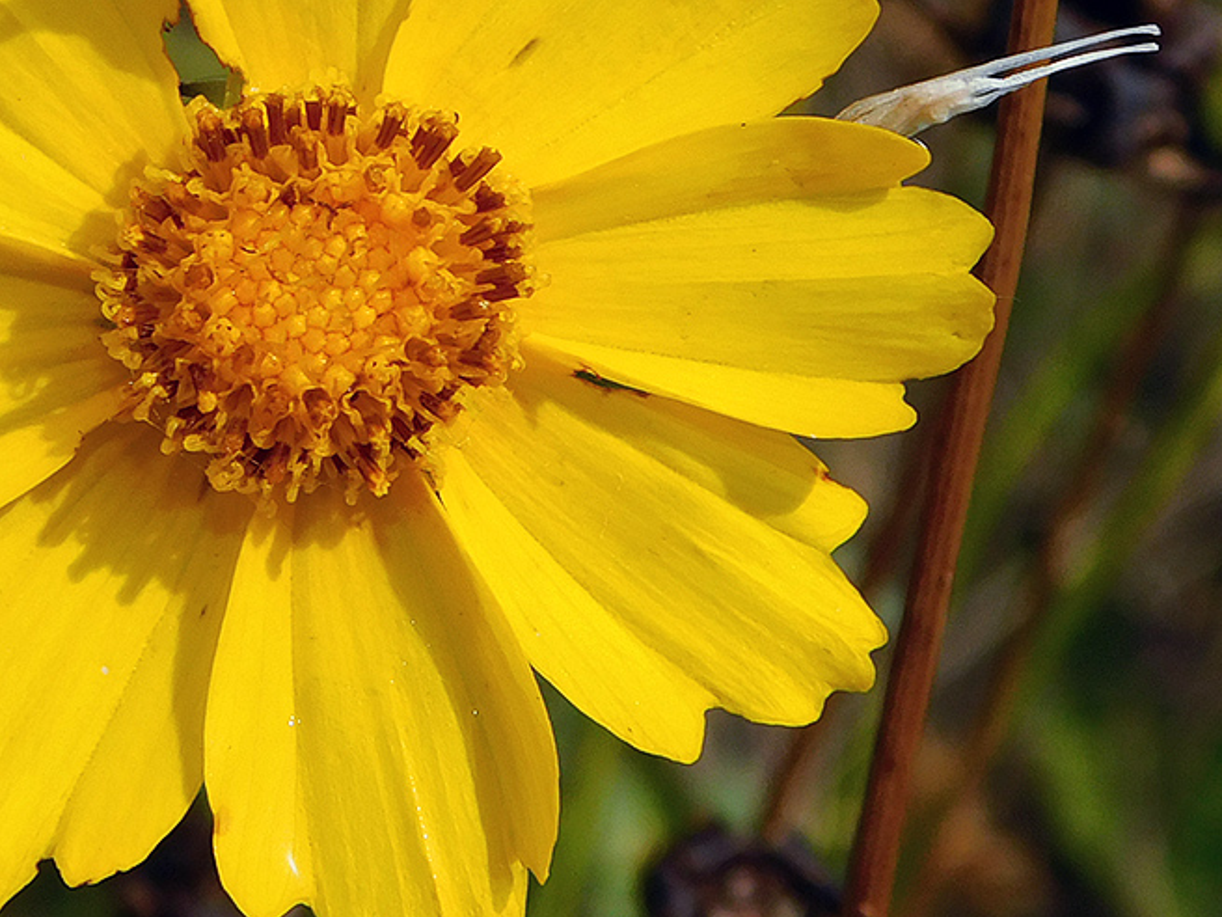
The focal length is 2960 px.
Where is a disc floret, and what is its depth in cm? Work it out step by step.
Location: (315, 291)
Endpoints: (122, 414), (498, 161)
Apparent size = √((498 − 122)² + (414 − 161)²) = 453 px
Real size ≈ 1.6 cm
Distance = focal length × real size ÷ apparent size = 2960 × 1.6 ÷ 453 = 10.5 cm
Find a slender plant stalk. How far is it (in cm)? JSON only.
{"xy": [1045, 584], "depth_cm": 12.8}
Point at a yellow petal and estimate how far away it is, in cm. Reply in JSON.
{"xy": [379, 746], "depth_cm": 10.2}
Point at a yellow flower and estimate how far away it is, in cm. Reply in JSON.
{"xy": [312, 321], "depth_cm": 10.3}
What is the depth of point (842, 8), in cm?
9.9
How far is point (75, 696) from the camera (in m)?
0.102
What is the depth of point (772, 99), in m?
0.101
